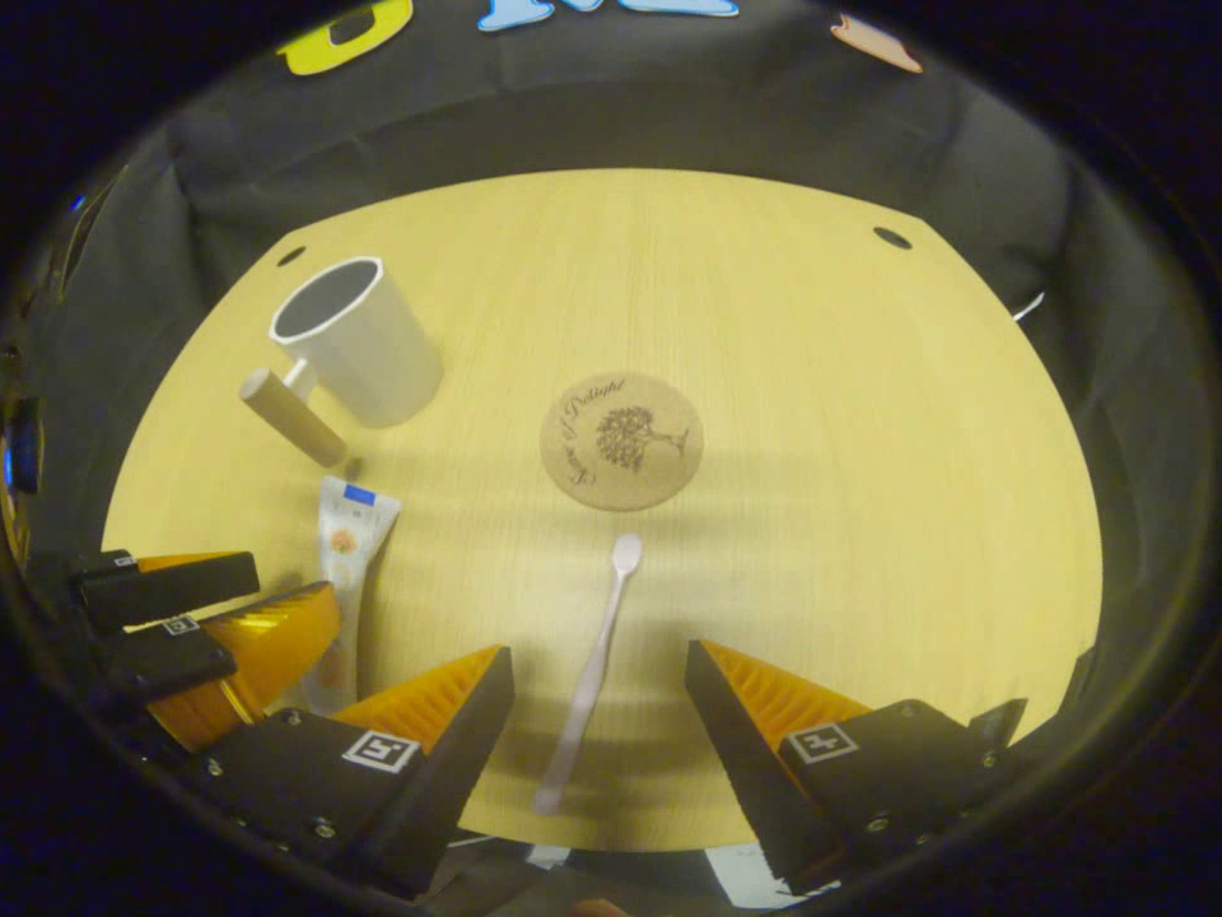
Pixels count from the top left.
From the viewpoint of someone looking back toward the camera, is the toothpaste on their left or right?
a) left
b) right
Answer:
b
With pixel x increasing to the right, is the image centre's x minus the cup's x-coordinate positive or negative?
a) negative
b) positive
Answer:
b
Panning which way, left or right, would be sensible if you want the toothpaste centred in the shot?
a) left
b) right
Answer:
a
